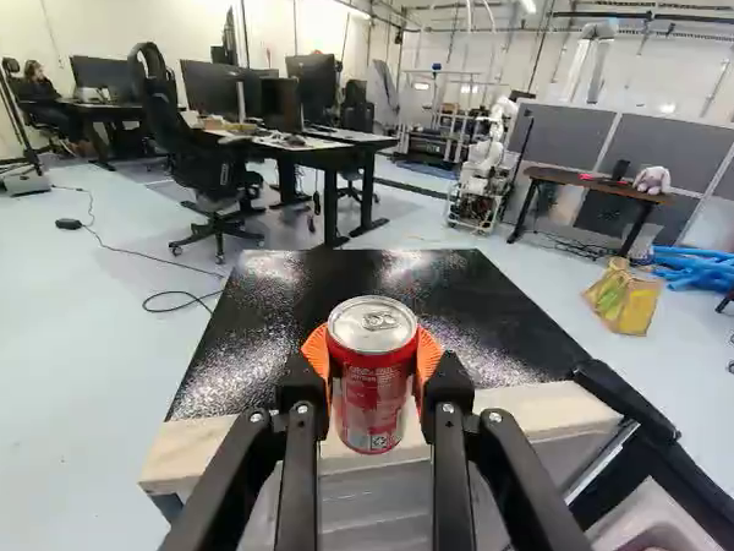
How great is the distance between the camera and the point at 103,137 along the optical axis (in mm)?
4307

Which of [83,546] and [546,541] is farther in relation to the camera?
[83,546]

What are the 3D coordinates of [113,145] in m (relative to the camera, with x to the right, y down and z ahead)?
(-3.688, -1.888, 4.340)

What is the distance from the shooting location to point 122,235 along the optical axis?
2310 millimetres

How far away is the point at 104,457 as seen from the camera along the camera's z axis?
911 mm

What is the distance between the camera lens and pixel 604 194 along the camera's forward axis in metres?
2.645

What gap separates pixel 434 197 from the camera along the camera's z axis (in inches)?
159.43

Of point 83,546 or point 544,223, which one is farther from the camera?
point 544,223

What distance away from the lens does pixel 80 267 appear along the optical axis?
6.148 feet

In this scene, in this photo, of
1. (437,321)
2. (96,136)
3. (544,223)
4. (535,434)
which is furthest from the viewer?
(96,136)

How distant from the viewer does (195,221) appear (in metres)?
2.664

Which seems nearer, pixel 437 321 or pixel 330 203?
pixel 437 321

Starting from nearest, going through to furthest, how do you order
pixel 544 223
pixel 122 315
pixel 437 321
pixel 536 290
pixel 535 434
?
1. pixel 535 434
2. pixel 437 321
3. pixel 122 315
4. pixel 536 290
5. pixel 544 223

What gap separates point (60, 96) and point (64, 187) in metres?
1.829

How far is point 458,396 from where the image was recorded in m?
0.129

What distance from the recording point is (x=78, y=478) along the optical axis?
0.850 meters

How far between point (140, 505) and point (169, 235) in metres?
2.048

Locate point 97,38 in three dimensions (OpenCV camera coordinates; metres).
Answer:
(-3.612, -3.171, 3.961)

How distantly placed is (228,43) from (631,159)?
14.679 feet

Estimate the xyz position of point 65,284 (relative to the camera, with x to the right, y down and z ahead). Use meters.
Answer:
(-1.770, 0.055, 1.706)

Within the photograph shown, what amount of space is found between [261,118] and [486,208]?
218.1 cm

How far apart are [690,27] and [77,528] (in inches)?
363.09

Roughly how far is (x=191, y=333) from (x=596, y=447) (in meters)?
1.600
